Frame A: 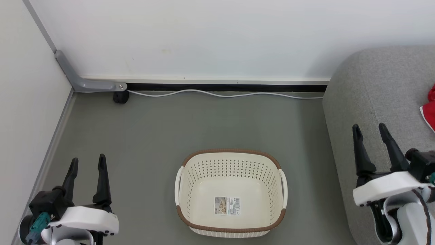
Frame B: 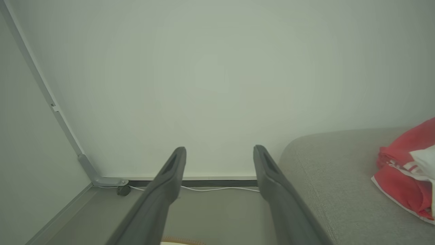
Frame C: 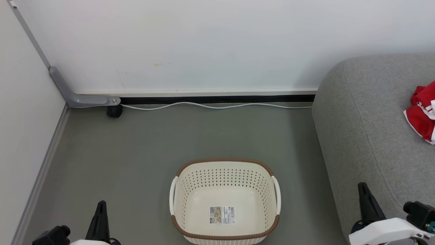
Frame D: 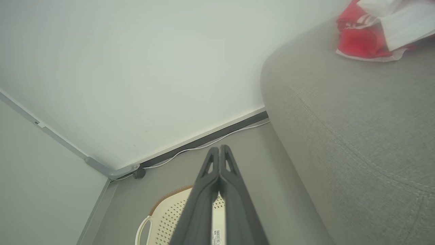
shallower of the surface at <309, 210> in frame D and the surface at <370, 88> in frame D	the surface at <370, 88> in frame D
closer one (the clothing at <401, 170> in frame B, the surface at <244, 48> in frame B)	the clothing at <401, 170> in frame B
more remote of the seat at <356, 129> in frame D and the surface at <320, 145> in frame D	the surface at <320, 145> in frame D
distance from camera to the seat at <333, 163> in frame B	35 centimeters
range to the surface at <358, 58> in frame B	50 centimeters
